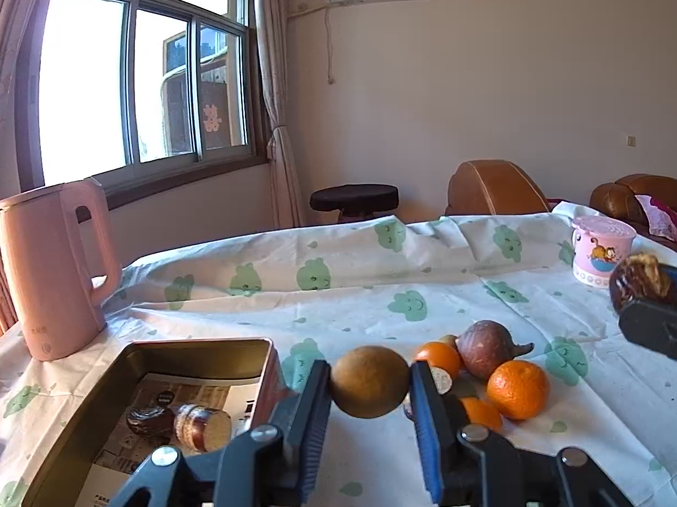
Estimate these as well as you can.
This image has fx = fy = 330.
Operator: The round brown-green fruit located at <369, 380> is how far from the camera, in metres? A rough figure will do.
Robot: 0.11 metres.
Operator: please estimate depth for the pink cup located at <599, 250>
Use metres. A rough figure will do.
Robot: 0.37 metres.
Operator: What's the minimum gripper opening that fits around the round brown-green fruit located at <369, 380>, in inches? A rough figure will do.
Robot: 1 inch.
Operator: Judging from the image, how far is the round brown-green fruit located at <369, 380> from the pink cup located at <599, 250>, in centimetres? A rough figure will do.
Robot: 42 centimetres.
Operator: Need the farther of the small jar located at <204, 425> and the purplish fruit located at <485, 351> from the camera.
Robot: The purplish fruit.
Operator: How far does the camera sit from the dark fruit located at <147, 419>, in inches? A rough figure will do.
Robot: 7 inches.
